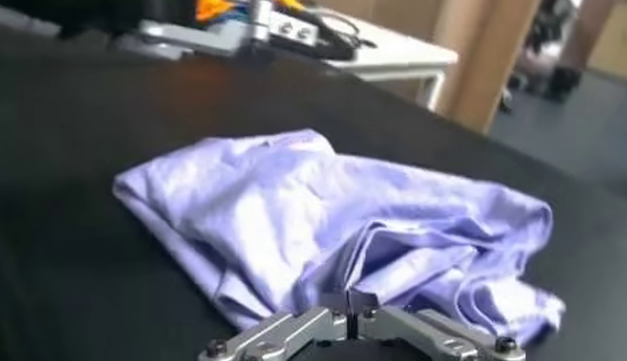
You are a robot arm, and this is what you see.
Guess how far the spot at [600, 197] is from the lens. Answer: approximately 50.5 centimeters
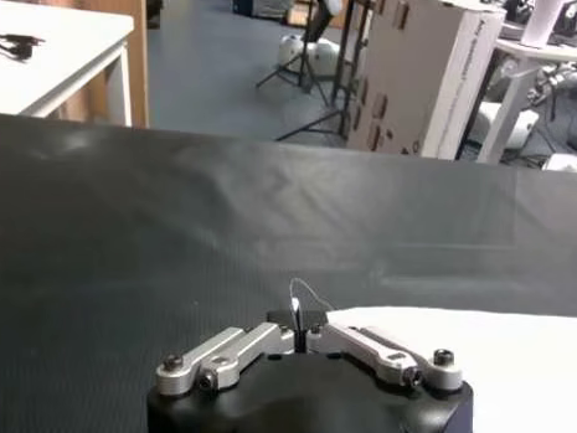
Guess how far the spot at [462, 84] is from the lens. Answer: approximately 108.7 centimeters
